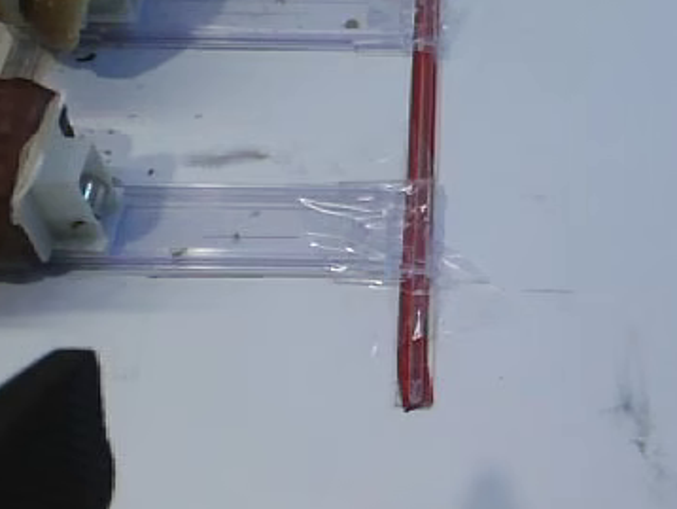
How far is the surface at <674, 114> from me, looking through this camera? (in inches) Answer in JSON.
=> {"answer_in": 12.8}
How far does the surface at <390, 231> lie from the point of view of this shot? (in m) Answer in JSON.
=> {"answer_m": 0.309}
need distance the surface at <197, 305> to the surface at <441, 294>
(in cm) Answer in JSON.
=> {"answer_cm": 7.7}
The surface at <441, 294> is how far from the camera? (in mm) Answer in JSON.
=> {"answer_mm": 296}
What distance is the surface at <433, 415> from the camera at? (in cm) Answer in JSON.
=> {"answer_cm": 27.6}
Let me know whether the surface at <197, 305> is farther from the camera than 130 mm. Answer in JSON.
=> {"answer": true}
